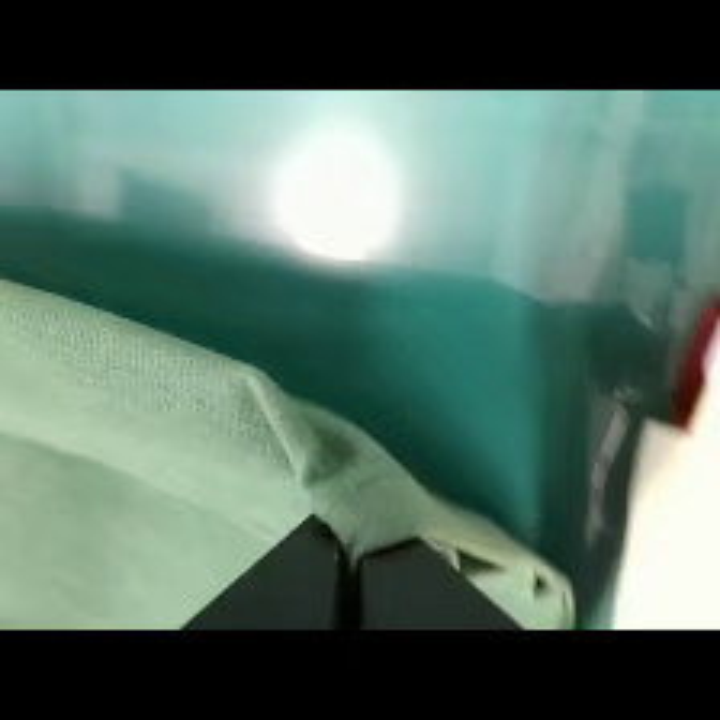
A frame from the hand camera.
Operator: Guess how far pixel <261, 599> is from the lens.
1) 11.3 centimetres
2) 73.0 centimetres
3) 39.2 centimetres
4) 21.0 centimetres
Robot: 1) 11.3 centimetres
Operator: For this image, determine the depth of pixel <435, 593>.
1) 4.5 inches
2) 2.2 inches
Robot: 1) 4.5 inches
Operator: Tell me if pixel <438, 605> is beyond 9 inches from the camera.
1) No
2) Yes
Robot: 1) No
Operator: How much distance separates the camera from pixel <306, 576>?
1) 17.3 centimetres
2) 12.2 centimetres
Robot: 2) 12.2 centimetres
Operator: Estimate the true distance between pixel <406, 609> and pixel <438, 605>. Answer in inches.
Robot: 0.2 inches
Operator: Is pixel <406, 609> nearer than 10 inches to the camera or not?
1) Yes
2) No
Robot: 1) Yes
